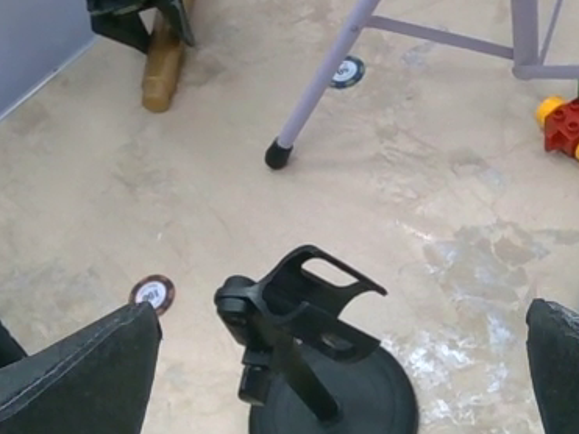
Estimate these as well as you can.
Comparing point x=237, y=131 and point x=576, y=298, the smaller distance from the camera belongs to point x=576, y=298.
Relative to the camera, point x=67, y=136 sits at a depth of 0.711 m.
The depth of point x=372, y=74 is 0.631 m.
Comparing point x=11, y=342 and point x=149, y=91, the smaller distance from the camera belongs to point x=11, y=342.
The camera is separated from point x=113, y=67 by 0.755 m.
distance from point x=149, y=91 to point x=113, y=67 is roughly 0.103 m
